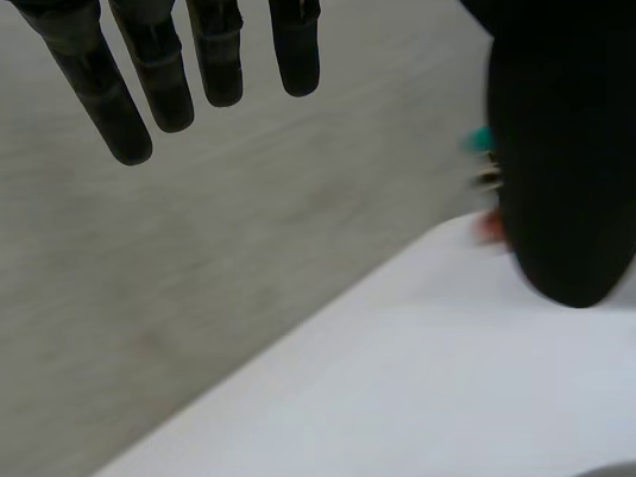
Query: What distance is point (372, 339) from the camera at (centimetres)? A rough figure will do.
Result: 56 centimetres
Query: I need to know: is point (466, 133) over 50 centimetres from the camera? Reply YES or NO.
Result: YES
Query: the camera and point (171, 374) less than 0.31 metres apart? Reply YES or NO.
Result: NO
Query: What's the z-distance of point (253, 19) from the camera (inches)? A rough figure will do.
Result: 31 inches
